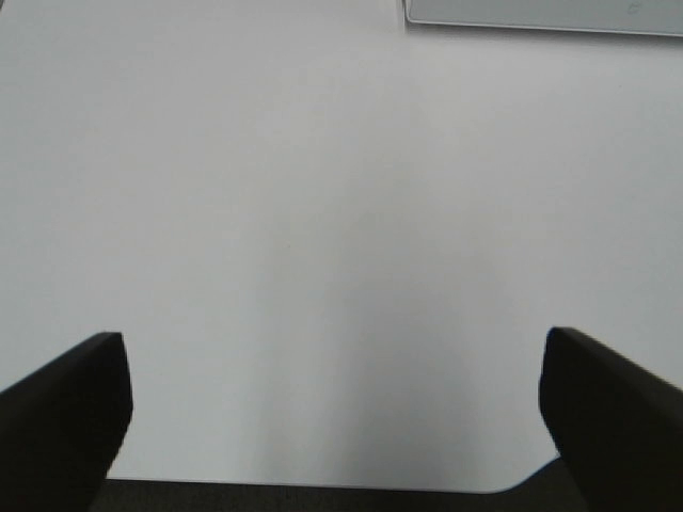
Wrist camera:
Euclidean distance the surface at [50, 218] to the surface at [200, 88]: 15.0cm
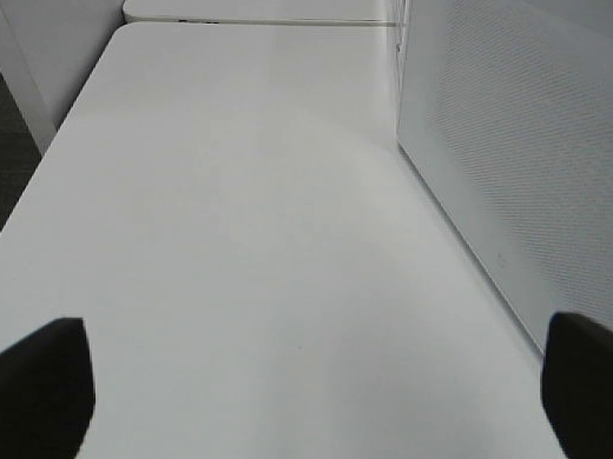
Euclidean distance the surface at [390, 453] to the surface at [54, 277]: 27.8cm
